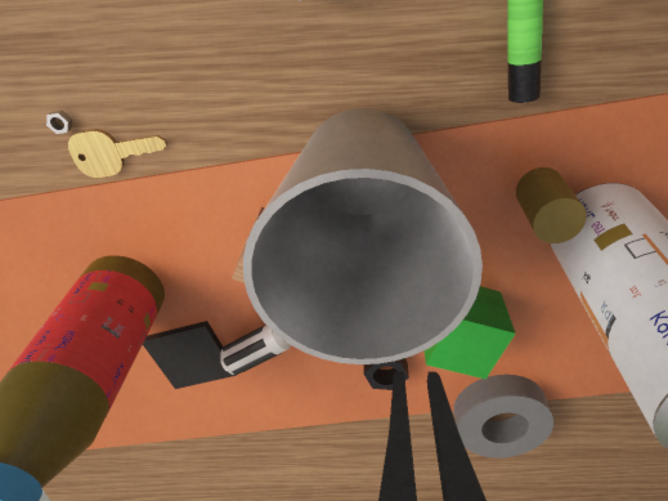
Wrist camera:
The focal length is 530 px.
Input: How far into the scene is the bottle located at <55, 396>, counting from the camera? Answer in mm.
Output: 226
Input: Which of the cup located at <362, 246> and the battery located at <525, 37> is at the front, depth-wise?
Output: battery
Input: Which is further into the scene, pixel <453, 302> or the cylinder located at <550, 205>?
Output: cylinder located at <550, 205>
